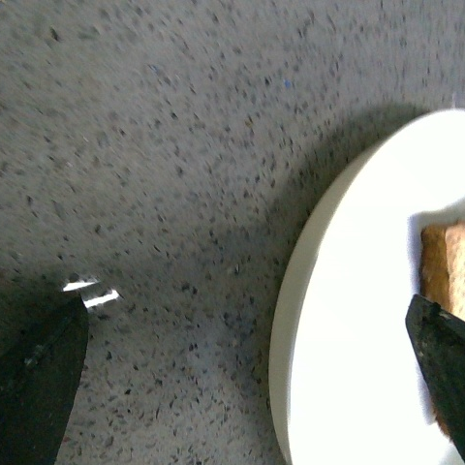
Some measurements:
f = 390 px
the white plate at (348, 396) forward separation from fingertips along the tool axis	0.02 m
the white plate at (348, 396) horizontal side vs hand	Right
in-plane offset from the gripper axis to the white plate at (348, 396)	Right by 0.05 m and down by 0.07 m
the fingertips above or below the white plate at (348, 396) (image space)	Above
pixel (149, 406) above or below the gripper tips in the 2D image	Below
